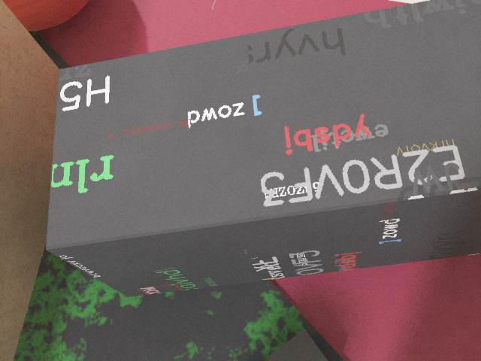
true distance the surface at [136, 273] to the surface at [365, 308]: 9.3 cm
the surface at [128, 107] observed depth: 19.6 cm
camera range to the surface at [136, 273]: 21.2 cm
